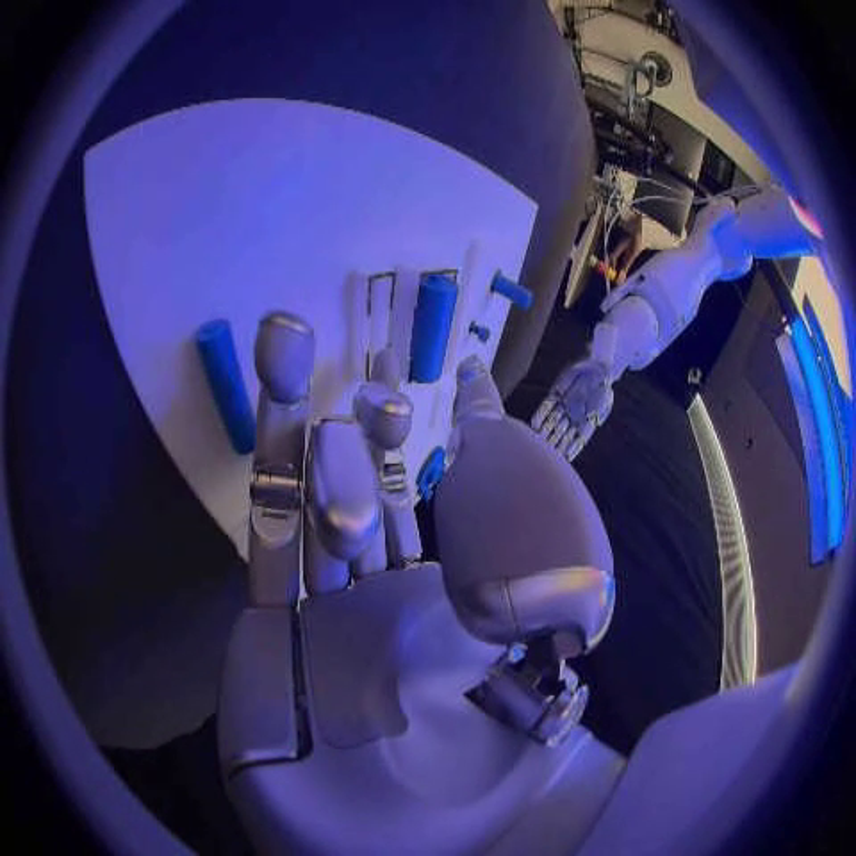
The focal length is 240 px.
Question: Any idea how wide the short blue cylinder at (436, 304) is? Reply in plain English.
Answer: I'd estimate 27 mm.

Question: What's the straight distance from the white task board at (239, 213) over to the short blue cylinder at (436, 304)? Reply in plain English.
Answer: ~113 mm

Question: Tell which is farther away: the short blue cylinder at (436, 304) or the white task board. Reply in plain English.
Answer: My answer is the short blue cylinder.

